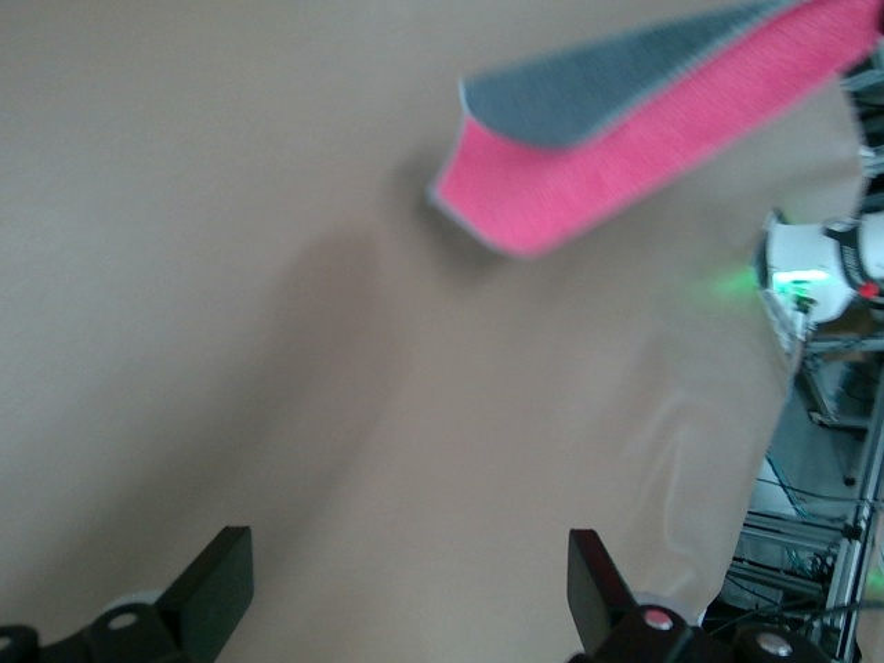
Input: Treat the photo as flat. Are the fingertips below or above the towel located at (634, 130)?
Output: below
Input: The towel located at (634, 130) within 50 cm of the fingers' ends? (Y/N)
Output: Y
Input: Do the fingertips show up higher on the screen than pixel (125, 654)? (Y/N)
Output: Y
